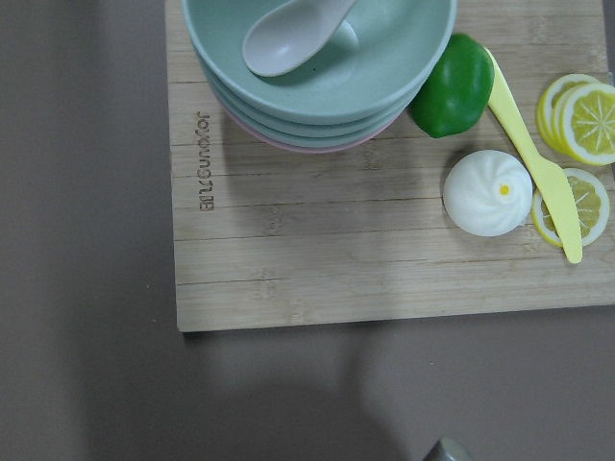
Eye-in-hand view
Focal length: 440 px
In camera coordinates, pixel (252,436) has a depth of 0.323 metres.
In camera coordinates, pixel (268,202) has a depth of 0.315 metres.
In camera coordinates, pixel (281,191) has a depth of 0.315 metres.
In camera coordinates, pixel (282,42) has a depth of 0.253 metres.
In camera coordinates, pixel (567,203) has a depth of 0.320 metres.
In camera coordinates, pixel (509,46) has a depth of 0.331 metres.
